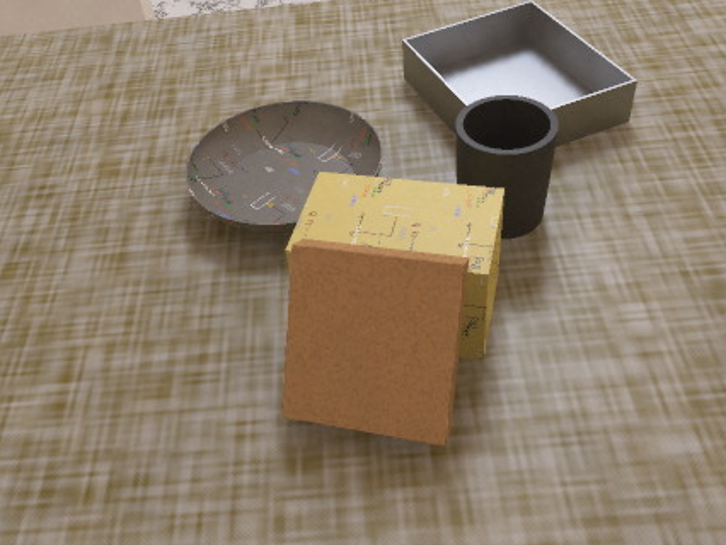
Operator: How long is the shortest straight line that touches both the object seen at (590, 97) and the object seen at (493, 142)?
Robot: about 0.5 in
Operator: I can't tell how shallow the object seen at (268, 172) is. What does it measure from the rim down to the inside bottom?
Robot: about 0.9 in
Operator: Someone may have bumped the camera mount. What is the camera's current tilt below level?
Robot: about 46 deg
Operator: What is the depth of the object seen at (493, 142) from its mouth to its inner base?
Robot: about 2.4 in
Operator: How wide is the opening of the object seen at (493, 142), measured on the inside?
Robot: about 2.0 in
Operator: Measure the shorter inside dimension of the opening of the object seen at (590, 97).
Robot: about 4.4 in
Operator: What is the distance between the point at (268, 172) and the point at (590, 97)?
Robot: about 9.0 in
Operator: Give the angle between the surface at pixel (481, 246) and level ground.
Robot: about 0 deg
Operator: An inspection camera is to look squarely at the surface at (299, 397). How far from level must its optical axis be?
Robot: about 35 deg
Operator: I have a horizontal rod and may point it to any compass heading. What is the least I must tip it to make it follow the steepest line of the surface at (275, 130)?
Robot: about 39 deg
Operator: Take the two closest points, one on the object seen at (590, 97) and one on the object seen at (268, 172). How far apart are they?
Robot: about 2.4 in
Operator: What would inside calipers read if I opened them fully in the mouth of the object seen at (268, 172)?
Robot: about 5.3 in
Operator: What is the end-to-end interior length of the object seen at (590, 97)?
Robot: about 5.2 in
